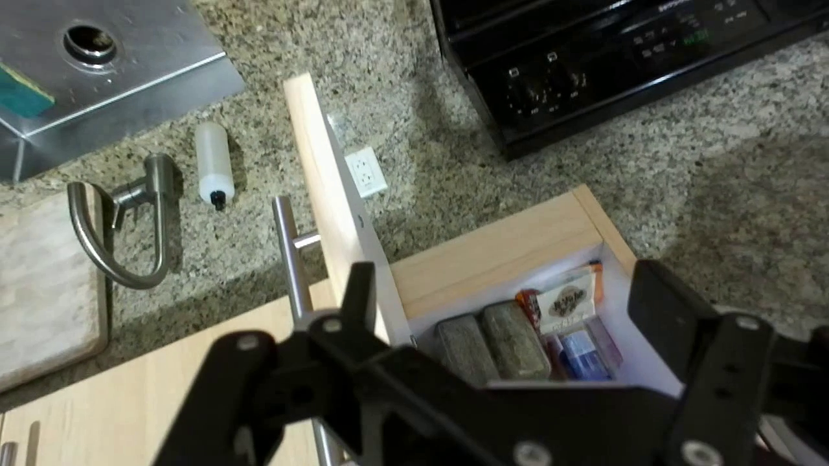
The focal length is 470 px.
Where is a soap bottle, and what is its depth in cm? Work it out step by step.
Position in the image: (214, 158)
Edge pixels: (197, 167), (230, 164)
Span in the image = sqrt((230 - 197)^2 + (167 - 164)^2) = 33 px
Actual span: about 6.2 cm
Depth = focal length * actual span / span in the image = 470 * 6.2 / 33 = 88.3 cm
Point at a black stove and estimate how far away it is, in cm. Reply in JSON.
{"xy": [615, 65], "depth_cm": 83.1}
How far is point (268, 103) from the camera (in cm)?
107.3
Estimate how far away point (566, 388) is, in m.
0.096
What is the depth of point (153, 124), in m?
1.025
